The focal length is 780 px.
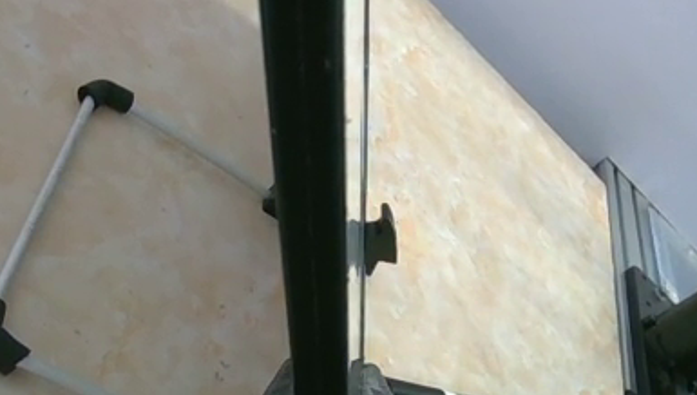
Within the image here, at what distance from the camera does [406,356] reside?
38.9 centimetres

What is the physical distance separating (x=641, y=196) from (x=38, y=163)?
74.3 cm

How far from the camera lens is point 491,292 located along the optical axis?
1.630ft

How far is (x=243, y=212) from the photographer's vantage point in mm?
362

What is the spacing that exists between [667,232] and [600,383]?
0.399 metres

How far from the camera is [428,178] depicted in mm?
538

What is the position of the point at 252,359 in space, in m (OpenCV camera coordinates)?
(-0.038, 0.065, 0.308)

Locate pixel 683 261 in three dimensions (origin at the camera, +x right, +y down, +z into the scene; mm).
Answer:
(364, 71, 854)

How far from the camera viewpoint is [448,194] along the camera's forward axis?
21.40 inches

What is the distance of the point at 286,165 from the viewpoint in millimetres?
70

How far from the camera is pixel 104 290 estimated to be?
27.7cm

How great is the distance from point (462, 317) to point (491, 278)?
6.6 cm

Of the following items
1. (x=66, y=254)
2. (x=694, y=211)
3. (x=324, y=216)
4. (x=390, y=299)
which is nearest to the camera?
(x=324, y=216)

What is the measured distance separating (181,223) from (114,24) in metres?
0.118

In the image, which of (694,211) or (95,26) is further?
(694,211)

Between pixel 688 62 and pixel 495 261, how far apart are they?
1.412 ft

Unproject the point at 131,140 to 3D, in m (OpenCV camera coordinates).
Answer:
(-0.094, -0.024, 0.340)

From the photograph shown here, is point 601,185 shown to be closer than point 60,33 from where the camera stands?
No

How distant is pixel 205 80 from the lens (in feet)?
1.346

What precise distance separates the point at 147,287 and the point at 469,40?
0.640 m

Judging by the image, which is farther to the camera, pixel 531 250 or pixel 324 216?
pixel 531 250

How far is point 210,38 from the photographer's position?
1.447ft

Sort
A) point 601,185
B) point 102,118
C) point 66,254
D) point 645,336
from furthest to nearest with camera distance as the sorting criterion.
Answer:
point 601,185
point 645,336
point 102,118
point 66,254
